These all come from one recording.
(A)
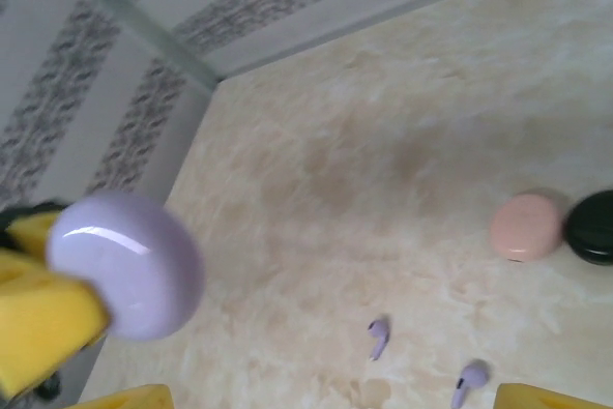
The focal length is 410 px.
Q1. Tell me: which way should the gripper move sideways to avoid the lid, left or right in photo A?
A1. Left.

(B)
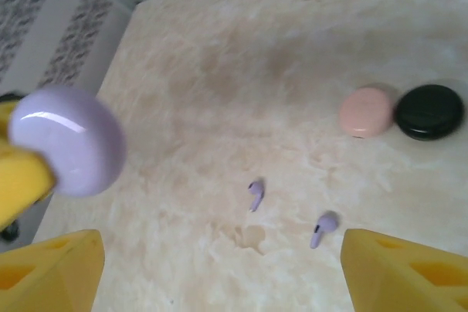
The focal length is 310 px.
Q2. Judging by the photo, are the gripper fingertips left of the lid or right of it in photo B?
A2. Left.

